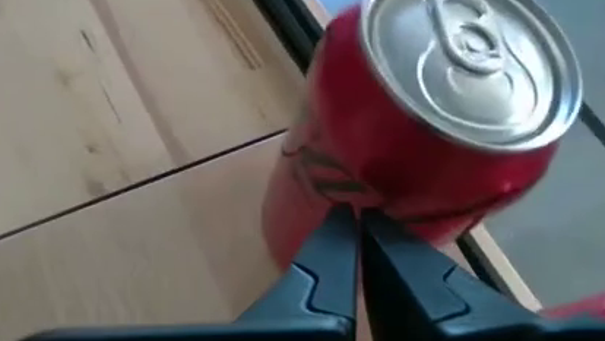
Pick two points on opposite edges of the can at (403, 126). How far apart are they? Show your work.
True size ~ 5.7 cm
Opposite edges: (307, 92), (541, 175)
Size in the image = sqrt((541 - 307)**2 + (175 - 92)**2) = 248 px
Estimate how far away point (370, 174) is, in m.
0.107
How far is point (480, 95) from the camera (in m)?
0.099
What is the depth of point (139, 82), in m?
0.271
